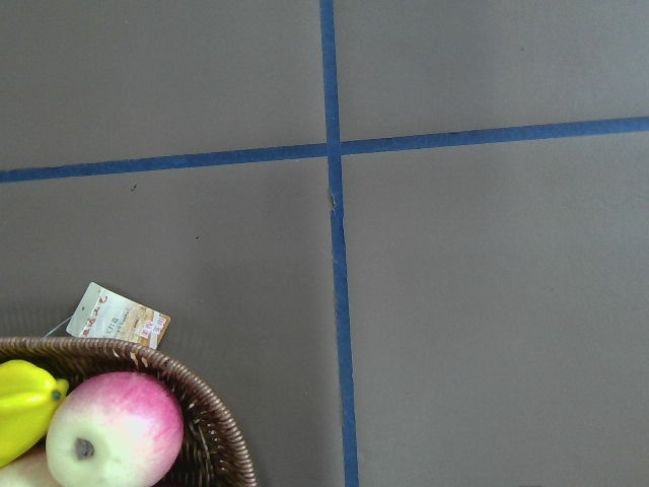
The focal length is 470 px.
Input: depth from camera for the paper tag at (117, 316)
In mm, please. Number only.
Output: 360
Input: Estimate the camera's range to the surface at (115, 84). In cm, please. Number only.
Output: 37.2
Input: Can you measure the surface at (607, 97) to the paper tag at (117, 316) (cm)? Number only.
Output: 39.5
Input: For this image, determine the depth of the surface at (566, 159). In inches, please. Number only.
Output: 13.1
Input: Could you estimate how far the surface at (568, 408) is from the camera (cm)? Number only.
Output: 33.3
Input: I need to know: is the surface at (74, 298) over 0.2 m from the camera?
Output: yes
